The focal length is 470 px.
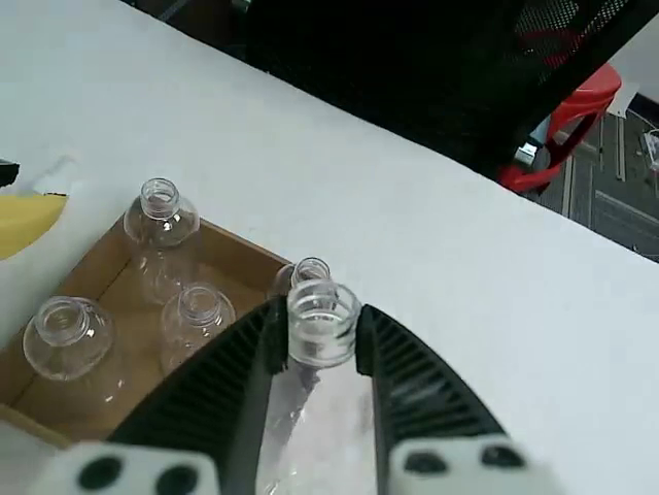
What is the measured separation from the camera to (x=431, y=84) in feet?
1.800

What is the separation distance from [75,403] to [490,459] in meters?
0.271

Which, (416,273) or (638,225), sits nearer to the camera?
(416,273)

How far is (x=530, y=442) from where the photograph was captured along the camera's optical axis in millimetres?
331

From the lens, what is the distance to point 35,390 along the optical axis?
27.2 centimetres

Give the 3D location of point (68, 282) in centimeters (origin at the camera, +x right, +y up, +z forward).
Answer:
(-14.7, -2.3, 27.0)

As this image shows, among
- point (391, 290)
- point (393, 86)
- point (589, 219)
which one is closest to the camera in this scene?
point (391, 290)

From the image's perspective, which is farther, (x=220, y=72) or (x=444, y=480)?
(x=220, y=72)

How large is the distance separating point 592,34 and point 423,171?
212 mm

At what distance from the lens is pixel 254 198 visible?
0.401 m

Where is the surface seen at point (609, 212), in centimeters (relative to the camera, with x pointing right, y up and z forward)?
(91.9, 9.2, 151.5)

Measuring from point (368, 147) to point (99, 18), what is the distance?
0.999ft

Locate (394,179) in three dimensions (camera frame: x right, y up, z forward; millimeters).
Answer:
(67, 59, 446)

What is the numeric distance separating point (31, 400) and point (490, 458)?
28.0cm

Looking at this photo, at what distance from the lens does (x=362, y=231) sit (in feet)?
1.337

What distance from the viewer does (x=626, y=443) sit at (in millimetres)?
347

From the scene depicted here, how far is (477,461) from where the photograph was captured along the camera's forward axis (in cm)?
7.4

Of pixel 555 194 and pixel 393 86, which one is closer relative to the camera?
pixel 393 86

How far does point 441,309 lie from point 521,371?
75mm

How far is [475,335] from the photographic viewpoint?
37.2 centimetres

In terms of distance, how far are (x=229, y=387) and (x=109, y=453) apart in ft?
0.086

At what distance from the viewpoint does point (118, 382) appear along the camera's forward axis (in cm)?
29.0

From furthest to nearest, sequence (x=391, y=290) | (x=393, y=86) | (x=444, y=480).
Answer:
(x=393, y=86), (x=391, y=290), (x=444, y=480)
